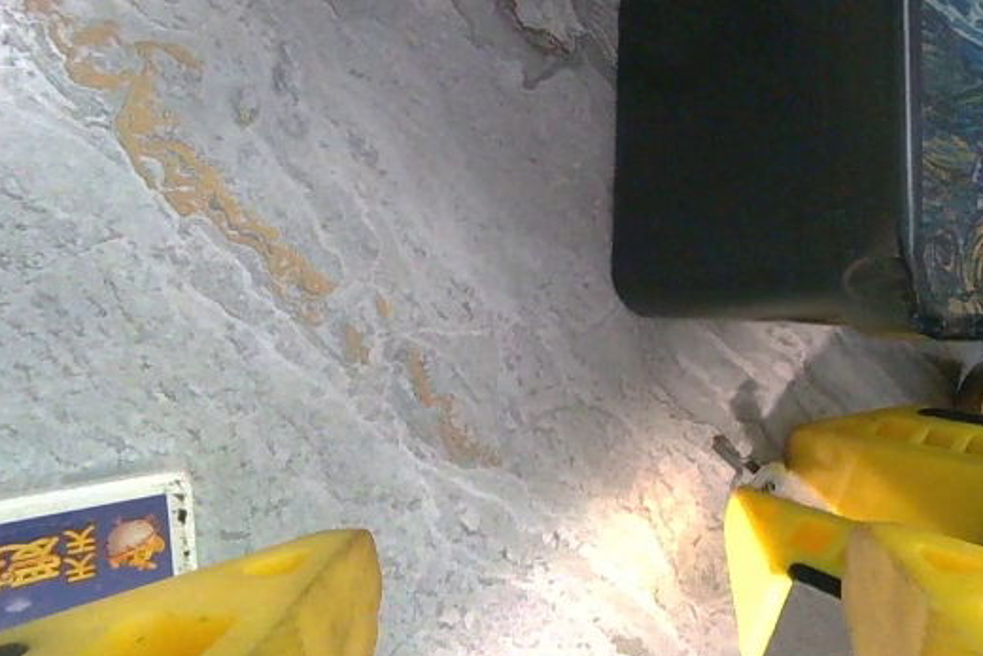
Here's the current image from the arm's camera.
Would you disagree or agree with calling it a mistake to say the small printed card at (78,528) is left of the gripper from the camera's view?
(a) agree
(b) disagree

b

Does dragging the small printed card at (78,528) leftward take it away from the middle of the image?
(a) yes
(b) no

a

